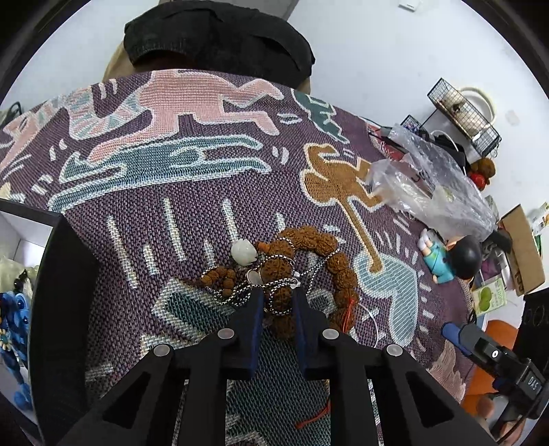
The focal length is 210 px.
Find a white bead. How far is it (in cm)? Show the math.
Pixel: (243, 251)
Edge pixels: (235, 241), (251, 264)
Size in pixels = sqrt((251 - 235)^2 + (264 - 241)^2) = 28 px
Actual size ≈ 1.9 cm
Distance from the camera = focal length * actual size / size in pixels = 210 * 1.9 / 28 = 14.2 cm
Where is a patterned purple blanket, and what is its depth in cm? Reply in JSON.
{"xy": [163, 167], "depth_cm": 16.0}
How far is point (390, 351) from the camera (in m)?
0.066
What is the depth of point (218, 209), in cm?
16.5
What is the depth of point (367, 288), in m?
0.186
